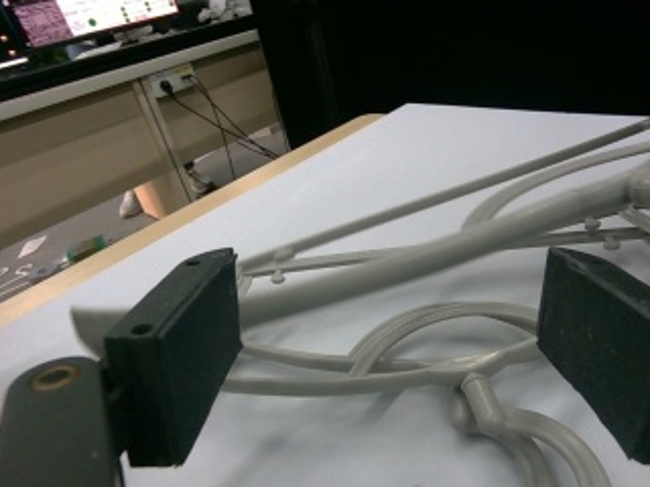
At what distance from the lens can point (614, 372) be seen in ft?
0.24

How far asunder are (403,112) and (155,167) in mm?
1278

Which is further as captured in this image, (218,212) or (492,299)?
(218,212)

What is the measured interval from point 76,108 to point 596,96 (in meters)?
1.49

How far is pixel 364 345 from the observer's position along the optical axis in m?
0.26

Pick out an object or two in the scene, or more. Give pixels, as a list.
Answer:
- lit monitor (86, 17)

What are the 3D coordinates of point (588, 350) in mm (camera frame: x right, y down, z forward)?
(50, 20, 80)

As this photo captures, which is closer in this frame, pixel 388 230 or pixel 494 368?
pixel 494 368

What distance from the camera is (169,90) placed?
1609mm

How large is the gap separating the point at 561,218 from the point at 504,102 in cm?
102.3

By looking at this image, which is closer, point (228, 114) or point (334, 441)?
point (334, 441)

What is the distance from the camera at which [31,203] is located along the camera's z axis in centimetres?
146.5

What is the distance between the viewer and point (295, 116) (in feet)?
5.08

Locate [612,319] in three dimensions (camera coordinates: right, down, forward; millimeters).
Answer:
(50, 13, 73)

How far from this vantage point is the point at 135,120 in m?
1.58

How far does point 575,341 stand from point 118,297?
38.5 cm

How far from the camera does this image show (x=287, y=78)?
4.832ft

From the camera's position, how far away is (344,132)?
27.38 inches
